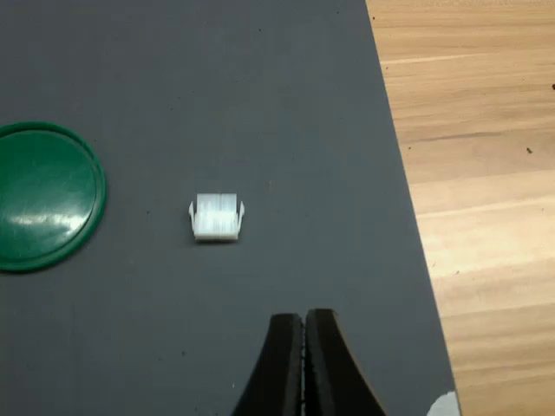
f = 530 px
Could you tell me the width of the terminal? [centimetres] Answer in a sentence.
I'd put it at 2.9 centimeters.

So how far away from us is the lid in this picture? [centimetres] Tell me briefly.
About 29.7 centimeters.

